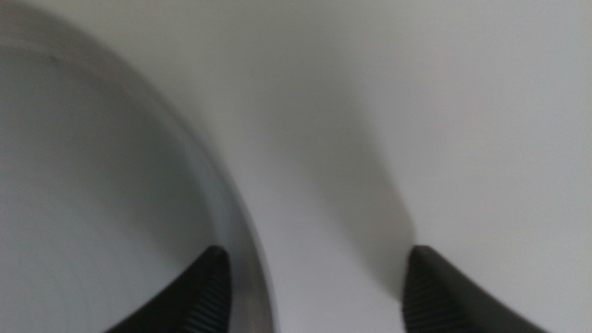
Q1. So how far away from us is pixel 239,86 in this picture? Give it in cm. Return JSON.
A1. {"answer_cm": 12.8}

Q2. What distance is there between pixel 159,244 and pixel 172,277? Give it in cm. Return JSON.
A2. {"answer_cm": 1.1}

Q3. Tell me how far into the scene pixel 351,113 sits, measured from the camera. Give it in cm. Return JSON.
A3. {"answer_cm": 12.5}

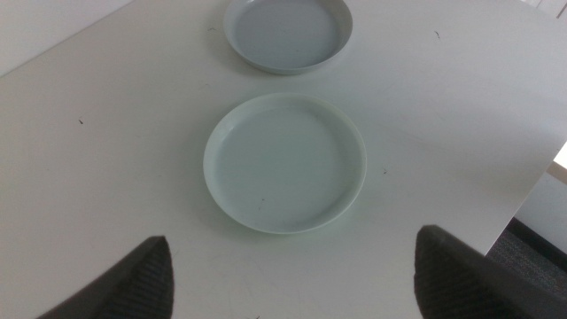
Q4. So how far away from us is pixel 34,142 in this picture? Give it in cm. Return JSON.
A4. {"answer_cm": 51.2}

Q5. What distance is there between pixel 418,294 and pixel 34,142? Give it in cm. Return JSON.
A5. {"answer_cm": 53.4}

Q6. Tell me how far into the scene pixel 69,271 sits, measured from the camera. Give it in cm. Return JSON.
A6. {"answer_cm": 42.2}

